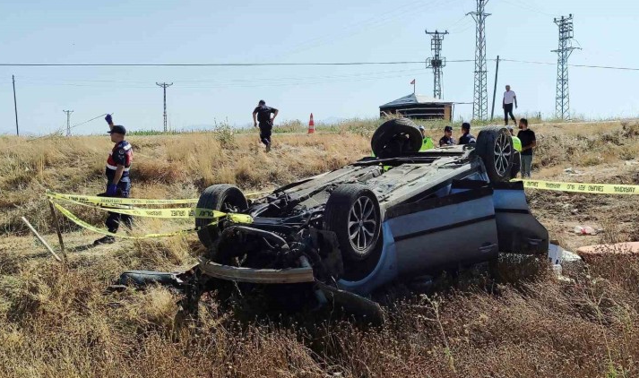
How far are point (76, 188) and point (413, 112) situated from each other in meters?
23.0

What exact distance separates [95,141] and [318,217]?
9907 millimetres

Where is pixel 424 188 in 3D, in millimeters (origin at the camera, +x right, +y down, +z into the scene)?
(975, -4, 5431)

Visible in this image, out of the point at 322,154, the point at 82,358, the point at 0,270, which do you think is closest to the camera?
the point at 82,358

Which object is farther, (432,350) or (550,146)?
(550,146)

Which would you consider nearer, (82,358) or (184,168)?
(82,358)

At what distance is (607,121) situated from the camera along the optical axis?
2143 cm

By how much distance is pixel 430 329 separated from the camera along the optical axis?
432 cm

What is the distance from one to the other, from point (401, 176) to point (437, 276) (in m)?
1.10

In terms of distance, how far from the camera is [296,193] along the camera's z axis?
5.48 meters

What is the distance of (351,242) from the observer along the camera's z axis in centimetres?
447

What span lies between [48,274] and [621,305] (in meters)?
5.19

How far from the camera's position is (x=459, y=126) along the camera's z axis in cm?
2284

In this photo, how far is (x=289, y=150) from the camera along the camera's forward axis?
1453 cm

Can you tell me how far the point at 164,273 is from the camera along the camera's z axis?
19.2 feet

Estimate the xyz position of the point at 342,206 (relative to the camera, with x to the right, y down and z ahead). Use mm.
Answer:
(177, 133, 4428)

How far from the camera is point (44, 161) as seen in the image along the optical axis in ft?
38.6

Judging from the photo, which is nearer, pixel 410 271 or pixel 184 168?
pixel 410 271

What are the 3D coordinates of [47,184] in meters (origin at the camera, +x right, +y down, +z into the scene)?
(-5.20, -0.08, 11.10)

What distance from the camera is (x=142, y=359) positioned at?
3.73 meters

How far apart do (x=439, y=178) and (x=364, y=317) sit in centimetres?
194

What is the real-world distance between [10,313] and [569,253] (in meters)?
5.68

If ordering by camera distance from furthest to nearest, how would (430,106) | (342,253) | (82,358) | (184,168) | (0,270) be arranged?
(430,106) > (184,168) > (0,270) > (342,253) > (82,358)
